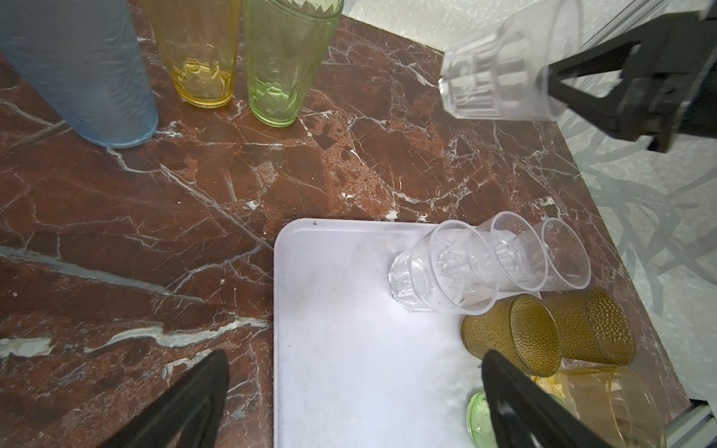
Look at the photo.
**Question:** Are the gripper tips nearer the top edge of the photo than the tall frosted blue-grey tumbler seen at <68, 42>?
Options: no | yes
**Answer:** no

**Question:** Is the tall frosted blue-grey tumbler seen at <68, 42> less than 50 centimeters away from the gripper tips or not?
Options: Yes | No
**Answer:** Yes

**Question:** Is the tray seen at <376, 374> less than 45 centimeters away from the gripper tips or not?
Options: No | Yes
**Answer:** Yes

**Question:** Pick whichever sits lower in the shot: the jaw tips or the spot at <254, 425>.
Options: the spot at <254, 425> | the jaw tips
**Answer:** the spot at <254, 425>

